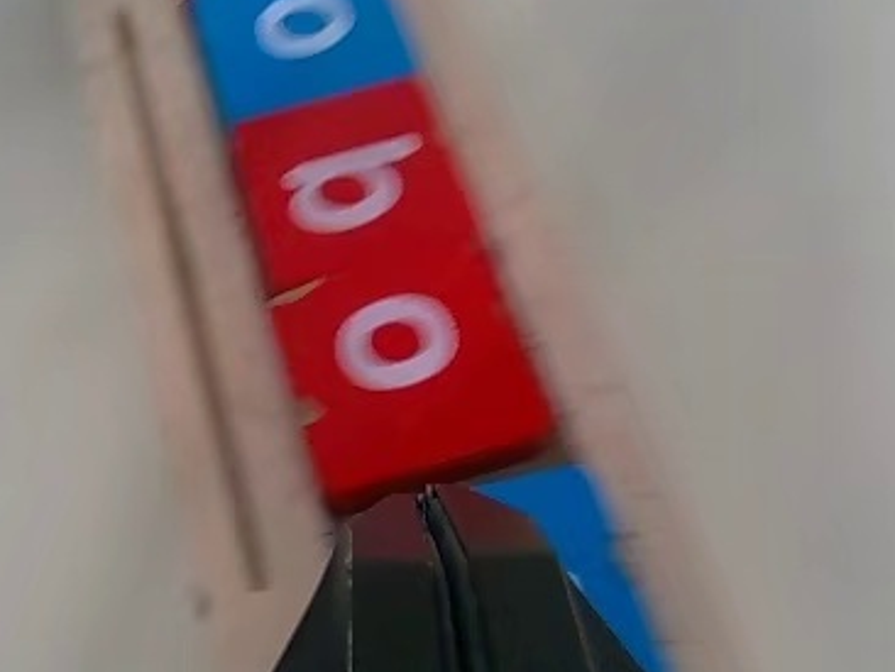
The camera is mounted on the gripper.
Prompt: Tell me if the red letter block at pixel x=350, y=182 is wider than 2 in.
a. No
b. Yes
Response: a.

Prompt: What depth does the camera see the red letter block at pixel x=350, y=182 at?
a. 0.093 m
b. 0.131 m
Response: b.

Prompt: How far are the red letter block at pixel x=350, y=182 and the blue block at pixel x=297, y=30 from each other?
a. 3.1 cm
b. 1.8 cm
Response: a.

